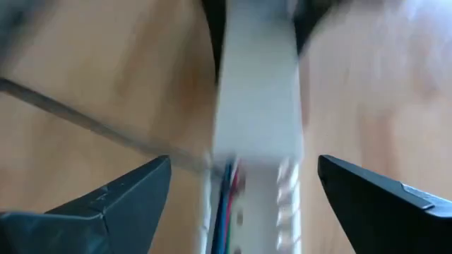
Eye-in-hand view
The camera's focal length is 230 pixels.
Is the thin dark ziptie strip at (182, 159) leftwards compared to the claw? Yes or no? yes
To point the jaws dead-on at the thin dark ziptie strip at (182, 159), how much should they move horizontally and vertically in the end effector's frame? 4.5 cm left, 3.1 cm down
